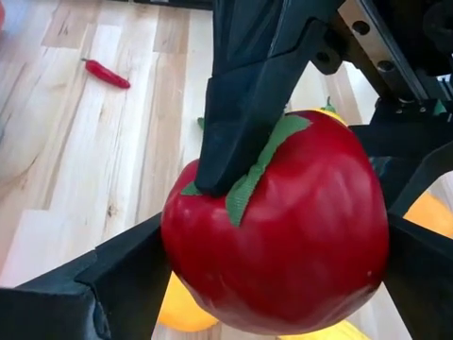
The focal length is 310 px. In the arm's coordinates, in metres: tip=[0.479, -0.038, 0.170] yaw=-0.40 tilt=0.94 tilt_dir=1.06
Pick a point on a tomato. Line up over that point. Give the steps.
Tomato: pixel (278, 227)
Spot straight below the gripper: (272, 226)
Offset right in the image ~ -0.008 m
Offset up in the image ~ -0.017 m
Image right, in the arm's axes = (cos(yaw), sin(yaw)) = (cos(-0.40), sin(-0.40)) = (0.921, -0.389)
Image up, in the arm's axes = (-sin(yaw), cos(yaw)) = (0.389, 0.921)
Move = offset right * image right + offset up * image up = -0.008 * (0.921, -0.389) + (-0.017) * (0.389, 0.921) = (-0.014, -0.013) m
Goal = tip + move = (0.479, -0.038) + (-0.014, -0.013) = (0.465, -0.051) m
Length of the move = sqrt((-0.014)**2 + (-0.013)**2) = 0.019 m
Lined up before moving (within 0.02 m)? 0.019 < 0.02, so yes
